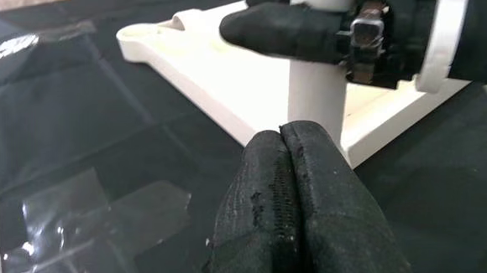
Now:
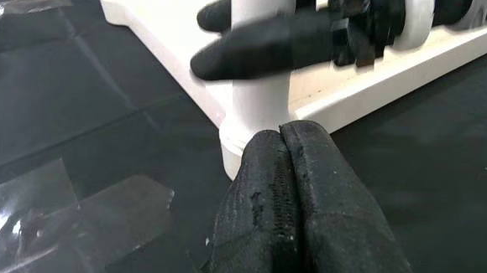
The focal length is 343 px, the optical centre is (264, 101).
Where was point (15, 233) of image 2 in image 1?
[58, 230]
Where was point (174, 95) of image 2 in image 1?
[189, 111]
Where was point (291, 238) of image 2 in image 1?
on the gripper
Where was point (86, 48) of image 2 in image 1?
[111, 70]
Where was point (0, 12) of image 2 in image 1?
[35, 41]
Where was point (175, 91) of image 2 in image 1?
[190, 107]
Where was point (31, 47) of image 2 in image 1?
[63, 71]
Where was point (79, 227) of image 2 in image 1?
[110, 225]
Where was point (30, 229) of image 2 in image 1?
[70, 227]
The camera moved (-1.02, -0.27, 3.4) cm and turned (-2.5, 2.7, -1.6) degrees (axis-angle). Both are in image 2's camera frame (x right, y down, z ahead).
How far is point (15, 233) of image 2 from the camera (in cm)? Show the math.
Match in image 1: (58, 230)
Lens distortion: small
Corrected for the turn = (58, 230) rotated by (2.5, -2.7, 1.6) degrees = (35, 211)
Shift in y = 211 - 233 = -22 px
Pixels from centre = 211 - 101 = 110 px
Depth = (focal length × move down - pixels from centre × move ahead) / shift = (343 × (-0.27) - 110 × 3.4) / (-22) = (-92.61 - 374) / (-22) = -466.61 / (-22) = 21.2 cm
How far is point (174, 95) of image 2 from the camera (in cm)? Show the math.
Match in image 1: (189, 111)
Lens distortion: small
Corrected for the turn = (189, 111) rotated by (2.5, -2.7, 1.6) degrees = (172, 94)
Shift in x = 172 - 174 = -2 px, too small to triangulate
Depth ≈ 33.6 cm
